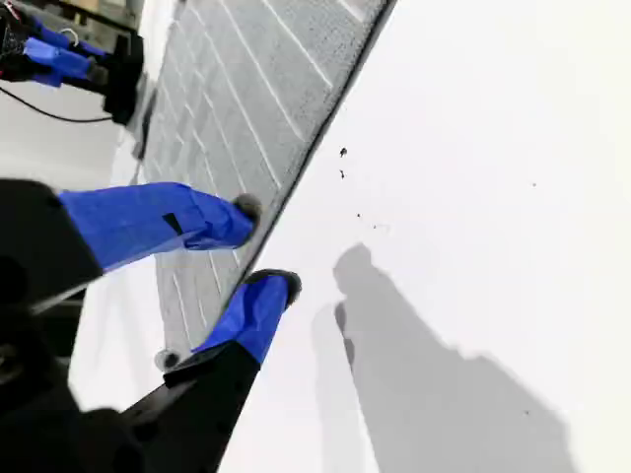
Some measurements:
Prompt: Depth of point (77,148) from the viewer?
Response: 1189 millimetres

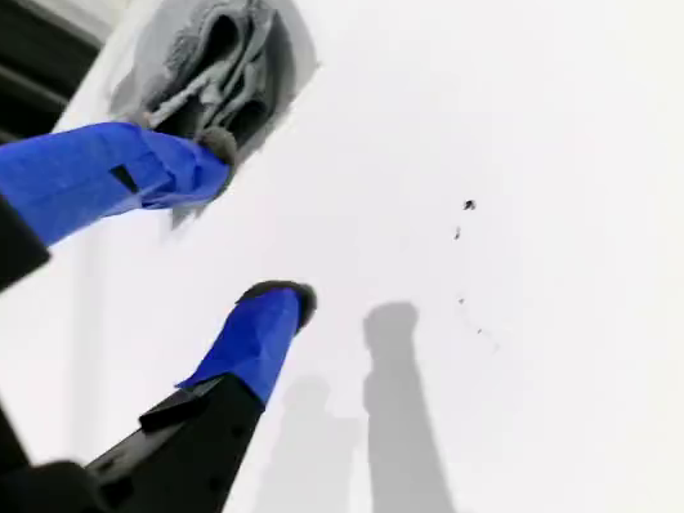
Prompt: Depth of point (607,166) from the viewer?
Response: 140 millimetres

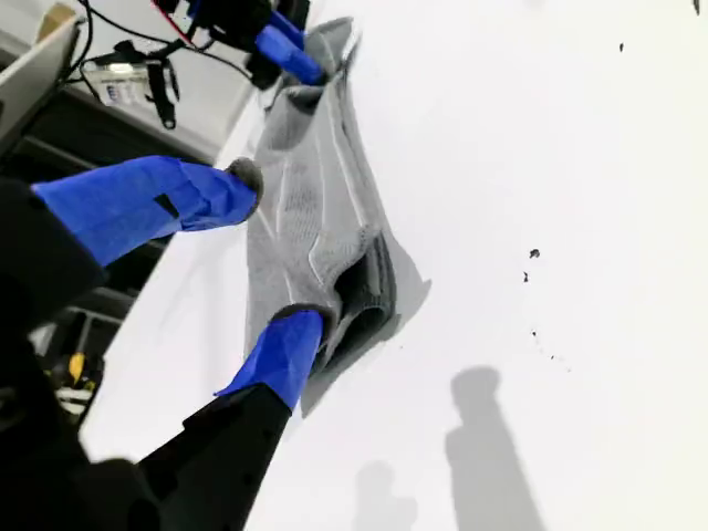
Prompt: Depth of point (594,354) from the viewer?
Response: 144 millimetres

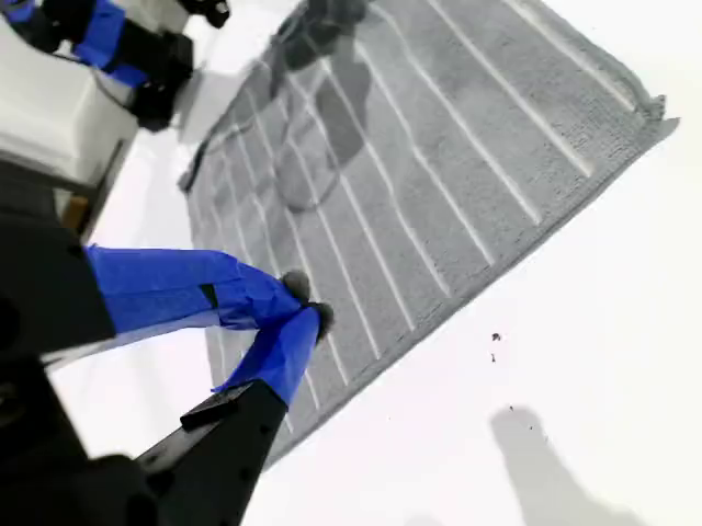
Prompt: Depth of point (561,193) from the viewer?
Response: 204 millimetres

